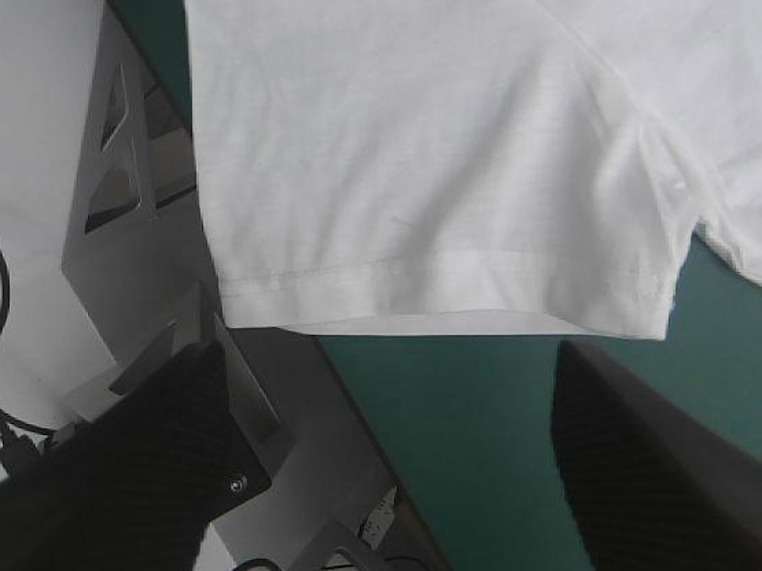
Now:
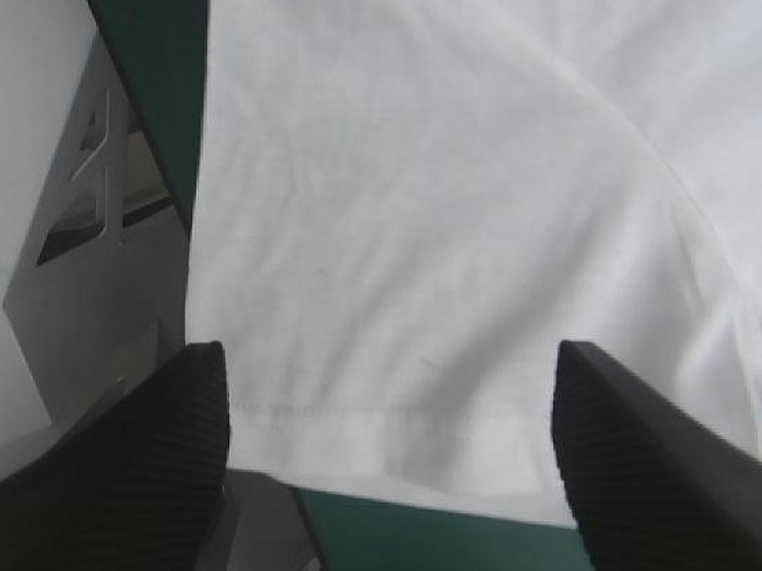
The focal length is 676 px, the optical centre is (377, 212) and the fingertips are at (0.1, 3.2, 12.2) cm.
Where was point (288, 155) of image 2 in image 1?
[261, 71]
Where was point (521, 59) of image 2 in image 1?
out of view
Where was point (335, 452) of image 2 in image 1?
[335, 301]
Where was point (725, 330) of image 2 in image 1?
[631, 148]
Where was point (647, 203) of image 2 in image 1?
[556, 61]
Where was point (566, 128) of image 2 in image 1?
[481, 12]
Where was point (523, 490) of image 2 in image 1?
[490, 307]
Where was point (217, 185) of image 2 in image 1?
[209, 104]
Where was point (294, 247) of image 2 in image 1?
[278, 145]
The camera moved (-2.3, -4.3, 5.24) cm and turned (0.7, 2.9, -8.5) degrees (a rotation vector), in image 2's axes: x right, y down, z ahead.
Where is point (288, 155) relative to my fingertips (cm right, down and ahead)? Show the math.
Same point in image 1: (261, 71)
Lens distortion: small
With the camera's turn undone = (261, 71) rotated by (-0.7, -2.9, 8.5) degrees = (248, 60)
Disparity in y = 60 - 155 = -95 px
Pixels from centre = 60 - 212 = -152 px
Depth = (focal length · move down - pixels from centre · move ahead) / disparity = (676 · (-4.3) - (-152) · 5.24) / (-95) = (-2906.8 - (-796.48)) / (-95) = -2110.32 / (-95) = 22.2 cm
Right of the camera = (x - centre x) · depth / focal length = (288 - 377) · 22.2 / 676 = -2.9 cm
Down from the camera = (y - centre y) · depth / focal length = (155 - 212) · 22.2 / 676 = -1.9 cm
Offset = (right, down, depth) - fingertips = (-2.9, -1.9, 22.2) - (0.1, 3.2, 12.2) = (-3.0, -5.1, 10.0) cm
Is that point where the fingertips would close? no
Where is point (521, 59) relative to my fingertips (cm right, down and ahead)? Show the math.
Same point in image 1: out of view, so can't triangulate
Depth ≈ 21.7 cm
Right of the camera = (x - centre x) · depth / focal length = (521 - 377) · 21.7 / 676 = 4.6 cm
Down from the camera = (y - centre y) · depth / focal length = (59 - 212) · 21.7 / 676 = -4.9 cm
Offset = (right, down, depth) - fingertips = (4.6, -4.9, 21.7) - (0.1, 3.2, 12.2) = (4.5, -8.1, 9.5) cm
Is that point where the fingertips would close? no
